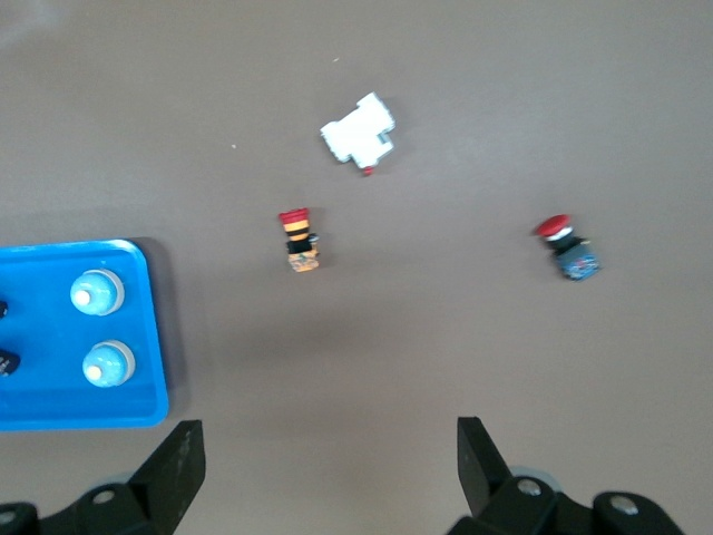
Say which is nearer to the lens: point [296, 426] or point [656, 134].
Point [656, 134]

